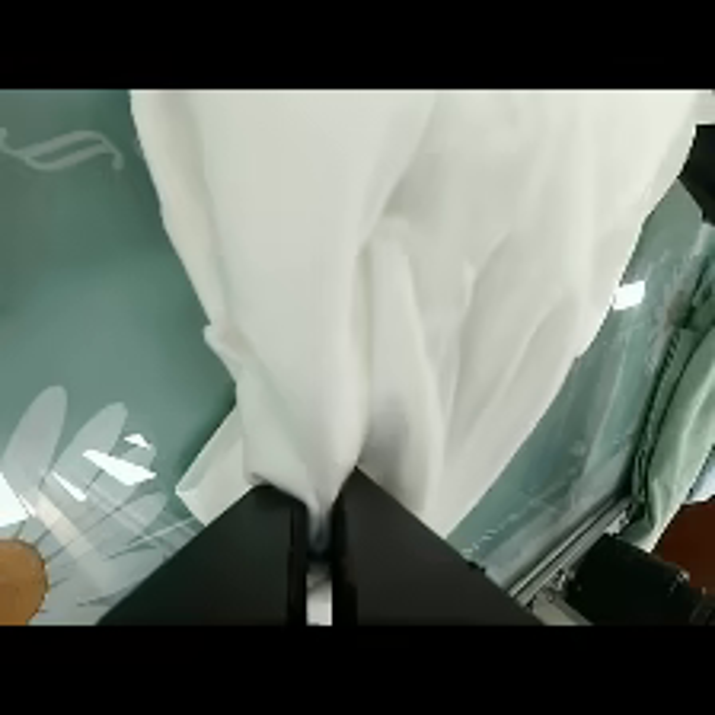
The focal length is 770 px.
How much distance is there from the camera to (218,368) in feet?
0.79

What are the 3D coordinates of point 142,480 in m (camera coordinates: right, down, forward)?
(-0.057, 0.033, 0.229)

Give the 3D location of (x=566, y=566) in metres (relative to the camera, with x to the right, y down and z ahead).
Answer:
(0.196, 0.166, 0.644)

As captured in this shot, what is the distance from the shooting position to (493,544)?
0.49 m

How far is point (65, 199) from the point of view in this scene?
0.587 feet

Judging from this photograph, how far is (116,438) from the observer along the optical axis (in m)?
0.22

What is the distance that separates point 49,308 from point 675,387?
670 mm

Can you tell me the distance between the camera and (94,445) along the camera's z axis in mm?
210

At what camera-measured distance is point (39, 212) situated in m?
0.17

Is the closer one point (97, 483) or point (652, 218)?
point (97, 483)

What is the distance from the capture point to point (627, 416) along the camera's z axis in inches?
25.74

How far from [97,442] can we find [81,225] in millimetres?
61

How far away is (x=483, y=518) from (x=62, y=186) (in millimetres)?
353

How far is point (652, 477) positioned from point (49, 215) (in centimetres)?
72.3

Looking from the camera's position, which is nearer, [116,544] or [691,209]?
[116,544]

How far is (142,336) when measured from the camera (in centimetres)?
21.1

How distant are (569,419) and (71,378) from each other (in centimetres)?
41.0

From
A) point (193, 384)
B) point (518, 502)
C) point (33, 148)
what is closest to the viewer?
point (33, 148)

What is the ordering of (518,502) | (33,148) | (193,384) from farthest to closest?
(518,502), (193,384), (33,148)

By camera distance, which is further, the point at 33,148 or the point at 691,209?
the point at 691,209

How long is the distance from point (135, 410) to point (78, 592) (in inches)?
2.25

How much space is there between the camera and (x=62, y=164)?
175mm

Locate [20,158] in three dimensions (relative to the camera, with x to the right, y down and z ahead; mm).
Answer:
(-68, -46, 167)
